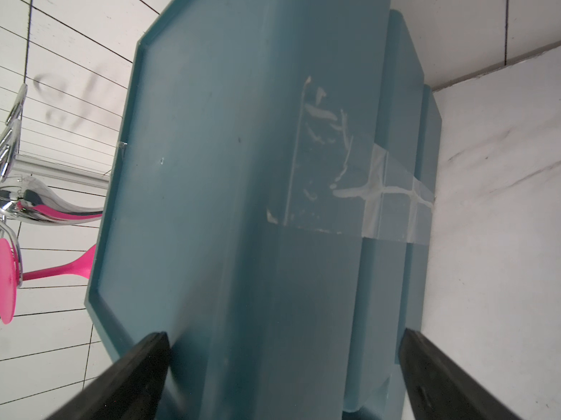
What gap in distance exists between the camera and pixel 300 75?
0.080 m

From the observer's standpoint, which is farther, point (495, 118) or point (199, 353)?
point (495, 118)

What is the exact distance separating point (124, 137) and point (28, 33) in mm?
169

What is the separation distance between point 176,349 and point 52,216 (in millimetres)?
349

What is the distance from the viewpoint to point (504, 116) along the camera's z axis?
0.692 feet

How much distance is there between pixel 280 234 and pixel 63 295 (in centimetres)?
77.9

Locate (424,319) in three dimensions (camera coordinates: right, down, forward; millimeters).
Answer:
(137, 97, 226)

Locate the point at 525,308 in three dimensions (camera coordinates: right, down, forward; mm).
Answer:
(191, 71, 184)

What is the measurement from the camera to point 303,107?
81 millimetres

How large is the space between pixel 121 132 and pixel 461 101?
1.027ft

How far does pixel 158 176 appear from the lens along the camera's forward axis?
138 mm

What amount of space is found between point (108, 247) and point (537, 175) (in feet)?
1.117

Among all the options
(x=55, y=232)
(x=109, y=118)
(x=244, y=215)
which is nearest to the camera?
(x=244, y=215)

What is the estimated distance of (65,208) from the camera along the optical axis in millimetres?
331

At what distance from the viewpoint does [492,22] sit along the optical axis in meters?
0.185

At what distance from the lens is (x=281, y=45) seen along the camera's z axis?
79mm

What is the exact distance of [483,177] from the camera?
0.214 metres

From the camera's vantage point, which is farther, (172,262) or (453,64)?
(453,64)

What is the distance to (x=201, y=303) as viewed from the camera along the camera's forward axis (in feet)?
0.280

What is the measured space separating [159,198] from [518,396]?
0.936 feet

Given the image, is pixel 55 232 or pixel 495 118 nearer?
pixel 495 118

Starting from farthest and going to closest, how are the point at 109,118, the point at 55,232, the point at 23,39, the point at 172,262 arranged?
the point at 55,232, the point at 109,118, the point at 23,39, the point at 172,262

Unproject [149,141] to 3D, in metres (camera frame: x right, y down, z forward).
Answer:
(-0.085, -0.042, 0.159)
